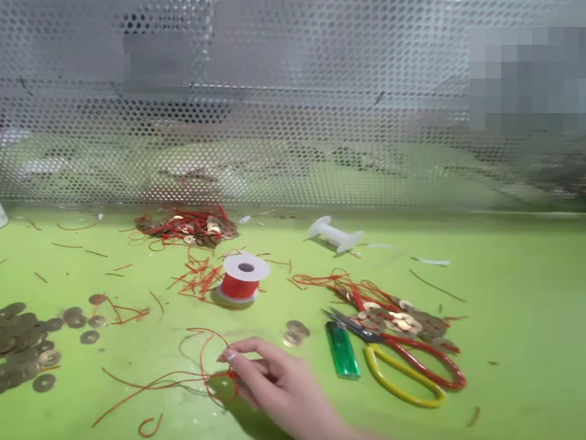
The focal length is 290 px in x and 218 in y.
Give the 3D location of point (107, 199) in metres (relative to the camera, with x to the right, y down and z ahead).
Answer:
(-0.384, -0.070, 0.559)

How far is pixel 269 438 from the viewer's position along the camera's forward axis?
0.796ft

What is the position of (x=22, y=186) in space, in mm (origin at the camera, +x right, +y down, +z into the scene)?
(-580, -118, 519)

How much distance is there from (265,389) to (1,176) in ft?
2.52

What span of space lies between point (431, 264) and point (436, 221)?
174 millimetres

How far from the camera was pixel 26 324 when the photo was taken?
25.1 cm

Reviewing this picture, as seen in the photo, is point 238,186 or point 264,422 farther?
point 238,186

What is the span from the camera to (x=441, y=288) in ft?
1.84

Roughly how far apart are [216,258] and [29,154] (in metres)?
0.60

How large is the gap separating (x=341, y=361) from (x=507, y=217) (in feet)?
2.20

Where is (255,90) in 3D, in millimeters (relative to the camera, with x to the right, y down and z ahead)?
(-127, -507, 997)

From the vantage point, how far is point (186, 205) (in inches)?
23.97

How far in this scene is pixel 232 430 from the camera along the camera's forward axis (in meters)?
0.23

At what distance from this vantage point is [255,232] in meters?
0.59

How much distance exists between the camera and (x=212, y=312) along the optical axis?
0.37 meters

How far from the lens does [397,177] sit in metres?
1.06

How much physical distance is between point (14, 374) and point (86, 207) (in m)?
0.43

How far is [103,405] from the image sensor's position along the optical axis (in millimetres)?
207

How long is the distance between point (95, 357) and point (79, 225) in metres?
0.34
